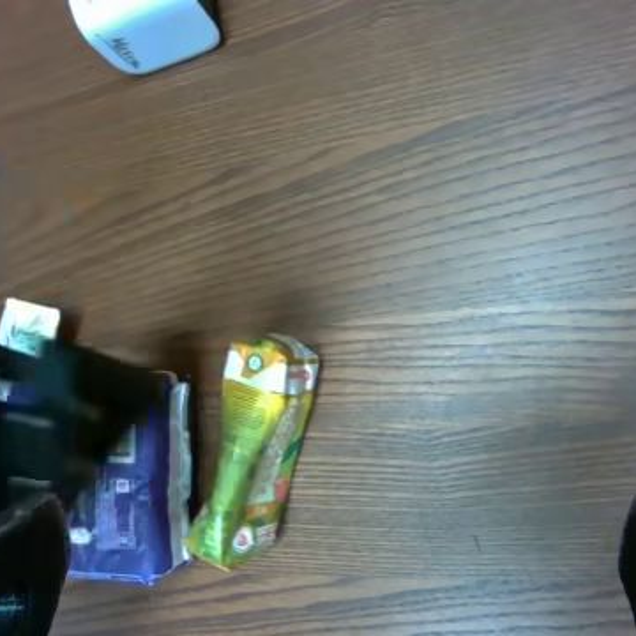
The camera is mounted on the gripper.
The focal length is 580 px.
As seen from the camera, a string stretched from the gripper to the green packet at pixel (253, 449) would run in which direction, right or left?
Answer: Left
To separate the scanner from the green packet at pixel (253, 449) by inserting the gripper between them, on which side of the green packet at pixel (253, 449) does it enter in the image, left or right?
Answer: Left
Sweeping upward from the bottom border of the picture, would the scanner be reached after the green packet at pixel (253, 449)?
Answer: Yes
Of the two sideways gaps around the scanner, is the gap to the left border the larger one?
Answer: No
